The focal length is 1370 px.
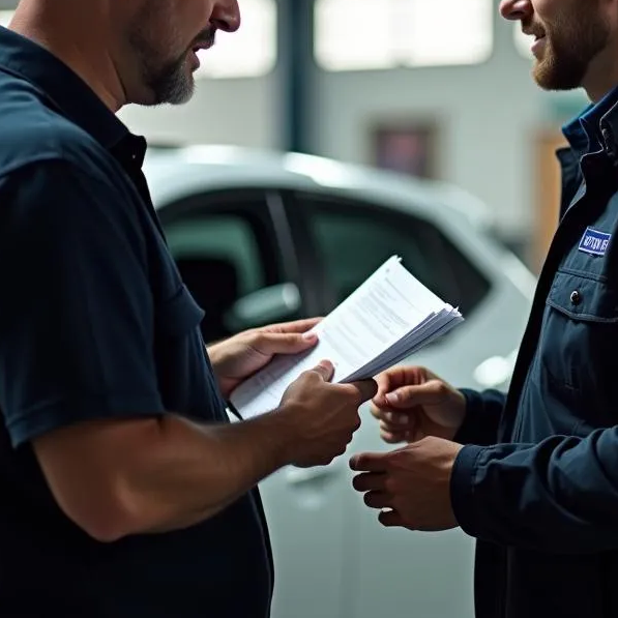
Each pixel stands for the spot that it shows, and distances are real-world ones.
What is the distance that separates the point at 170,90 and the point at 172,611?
61 cm

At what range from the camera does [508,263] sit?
12.9 ft

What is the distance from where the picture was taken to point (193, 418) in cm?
157

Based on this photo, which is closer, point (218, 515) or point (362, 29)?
point (218, 515)

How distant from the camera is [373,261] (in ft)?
11.9

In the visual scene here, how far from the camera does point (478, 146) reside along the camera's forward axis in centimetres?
1380

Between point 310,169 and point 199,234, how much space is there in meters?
0.44

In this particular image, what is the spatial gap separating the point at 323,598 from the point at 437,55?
1144cm

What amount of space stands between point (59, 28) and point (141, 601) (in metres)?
0.65

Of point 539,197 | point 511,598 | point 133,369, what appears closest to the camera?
point 133,369

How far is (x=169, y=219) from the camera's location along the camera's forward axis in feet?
9.89

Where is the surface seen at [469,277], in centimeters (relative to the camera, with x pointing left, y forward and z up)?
(-45, 379, 9)

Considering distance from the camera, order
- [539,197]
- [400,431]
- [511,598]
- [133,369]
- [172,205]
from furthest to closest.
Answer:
[539,197]
[172,205]
[400,431]
[511,598]
[133,369]

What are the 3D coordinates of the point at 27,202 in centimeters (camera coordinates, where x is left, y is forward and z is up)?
(27, 135, 10)

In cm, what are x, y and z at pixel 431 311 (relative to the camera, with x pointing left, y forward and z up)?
(-15, 173, 0)

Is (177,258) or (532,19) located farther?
(177,258)

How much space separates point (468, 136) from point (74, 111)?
12544mm

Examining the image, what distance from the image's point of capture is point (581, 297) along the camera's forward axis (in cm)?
161

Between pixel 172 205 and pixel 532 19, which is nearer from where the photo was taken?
pixel 532 19

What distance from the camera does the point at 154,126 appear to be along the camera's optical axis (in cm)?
1580

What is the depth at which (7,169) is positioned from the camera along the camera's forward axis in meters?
1.36

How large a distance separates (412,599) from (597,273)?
6.25 ft

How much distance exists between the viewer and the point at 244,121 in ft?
49.2
